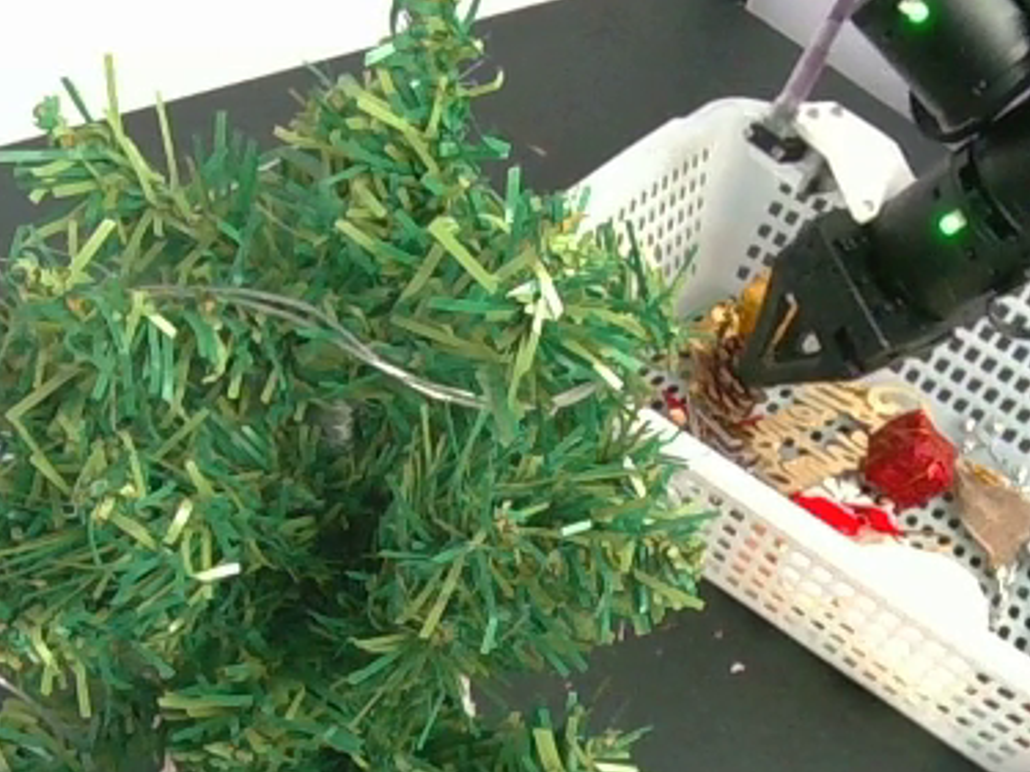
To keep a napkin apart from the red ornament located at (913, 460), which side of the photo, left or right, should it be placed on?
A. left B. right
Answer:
A
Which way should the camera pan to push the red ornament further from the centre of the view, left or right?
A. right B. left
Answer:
B
